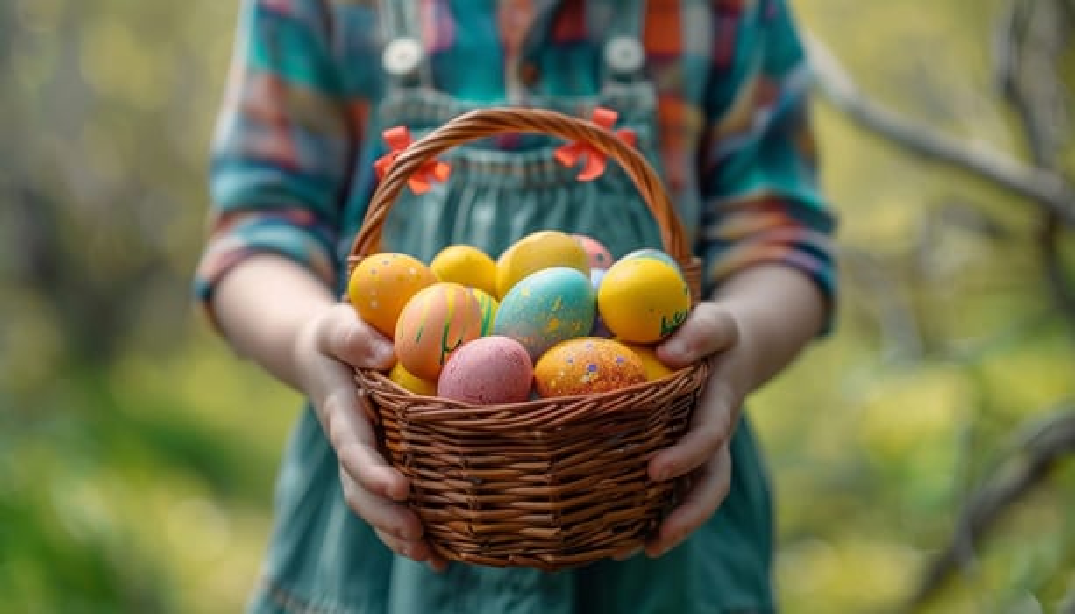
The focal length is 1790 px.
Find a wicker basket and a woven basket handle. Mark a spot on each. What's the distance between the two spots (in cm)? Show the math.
Wicker basket: at (546, 441), depth ≈ 88.7 cm
Woven basket handle: at (525, 125), depth ≈ 95.6 cm
Gap across the image ≈ 16.4 cm
Depth gap = 95.6 − 88.7 = 6.9 cm
Total distance = √(gap across the image² + depth gap²) = √(16.4² + 6.9²) = 17.8 cm
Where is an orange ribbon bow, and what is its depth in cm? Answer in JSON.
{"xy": [423, 171], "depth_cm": 101.5}
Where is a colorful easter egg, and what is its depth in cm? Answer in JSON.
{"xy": [586, 367], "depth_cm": 93.2}
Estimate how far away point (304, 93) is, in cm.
111.7
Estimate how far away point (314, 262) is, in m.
1.111
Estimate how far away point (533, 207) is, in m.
1.076
